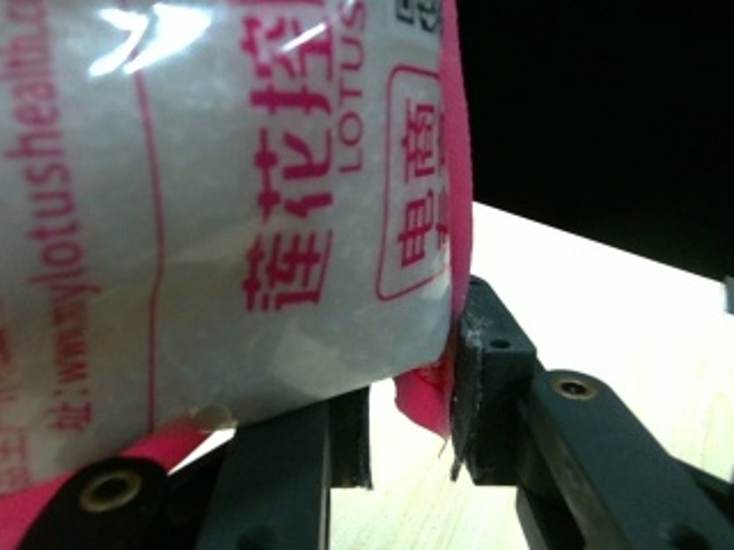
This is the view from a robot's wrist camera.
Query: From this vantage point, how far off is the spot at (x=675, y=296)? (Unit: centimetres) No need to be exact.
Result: That's 28 centimetres.
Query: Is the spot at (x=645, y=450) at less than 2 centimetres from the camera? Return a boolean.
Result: false
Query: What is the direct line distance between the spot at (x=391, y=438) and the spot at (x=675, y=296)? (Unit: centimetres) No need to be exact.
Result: 20 centimetres or so.
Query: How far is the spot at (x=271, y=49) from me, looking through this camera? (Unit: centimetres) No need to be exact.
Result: I'd estimate 5 centimetres.
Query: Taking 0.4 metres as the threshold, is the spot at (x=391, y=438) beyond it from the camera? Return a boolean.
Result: false
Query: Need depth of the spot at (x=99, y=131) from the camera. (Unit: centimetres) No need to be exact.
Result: That's 4 centimetres.
